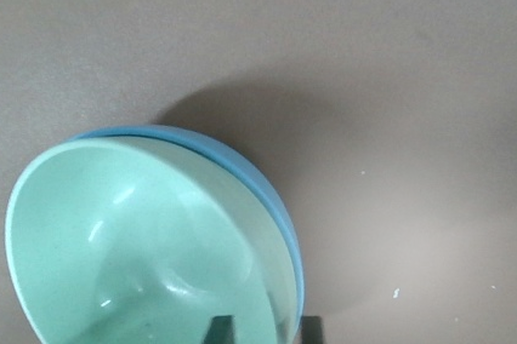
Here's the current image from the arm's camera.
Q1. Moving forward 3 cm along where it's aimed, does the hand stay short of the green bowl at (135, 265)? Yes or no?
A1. yes

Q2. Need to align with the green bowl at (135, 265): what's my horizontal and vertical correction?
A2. left by 6.8 cm and up by 0.5 cm

